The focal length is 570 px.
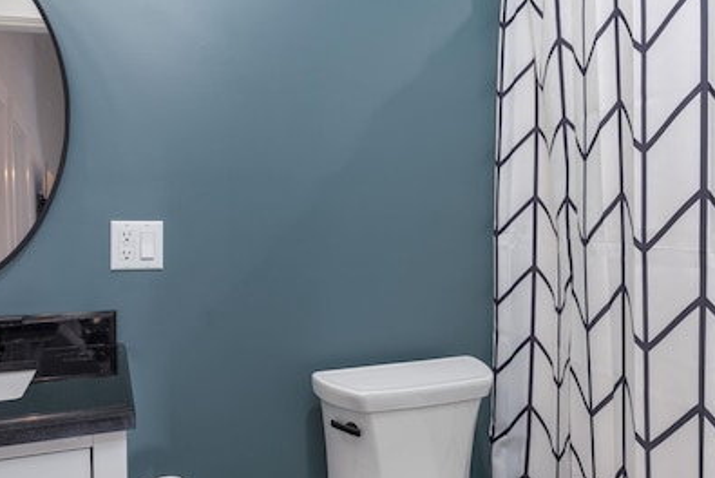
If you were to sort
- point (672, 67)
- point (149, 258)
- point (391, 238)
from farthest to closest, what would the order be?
point (391, 238), point (149, 258), point (672, 67)

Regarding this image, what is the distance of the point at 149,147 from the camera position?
1380 mm

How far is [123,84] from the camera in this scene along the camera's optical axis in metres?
1.35

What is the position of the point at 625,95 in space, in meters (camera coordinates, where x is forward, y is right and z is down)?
(1.29, 0.60, -0.32)

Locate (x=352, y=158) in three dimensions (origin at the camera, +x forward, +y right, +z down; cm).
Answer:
(159, -2, -23)

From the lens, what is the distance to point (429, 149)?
169 cm

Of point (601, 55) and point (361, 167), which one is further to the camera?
point (361, 167)

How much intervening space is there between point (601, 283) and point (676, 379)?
26 cm

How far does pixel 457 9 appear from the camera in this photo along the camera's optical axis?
1.69 m

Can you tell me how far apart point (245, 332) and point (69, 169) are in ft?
1.96

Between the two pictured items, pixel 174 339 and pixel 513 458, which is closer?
pixel 174 339

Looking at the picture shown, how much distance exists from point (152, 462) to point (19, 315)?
49 centimetres

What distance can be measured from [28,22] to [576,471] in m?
1.75

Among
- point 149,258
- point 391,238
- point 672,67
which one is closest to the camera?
point 672,67

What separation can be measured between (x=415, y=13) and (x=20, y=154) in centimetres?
113

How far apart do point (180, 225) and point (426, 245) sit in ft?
2.34

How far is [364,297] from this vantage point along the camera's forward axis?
64.0 inches

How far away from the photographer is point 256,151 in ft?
4.86

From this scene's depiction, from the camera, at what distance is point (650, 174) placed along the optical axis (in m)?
1.20

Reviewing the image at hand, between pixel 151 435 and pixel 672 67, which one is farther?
pixel 151 435

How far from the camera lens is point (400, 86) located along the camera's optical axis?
5.36 ft

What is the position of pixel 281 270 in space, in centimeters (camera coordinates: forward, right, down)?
(153, -21, 8)

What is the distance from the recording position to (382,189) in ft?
5.36
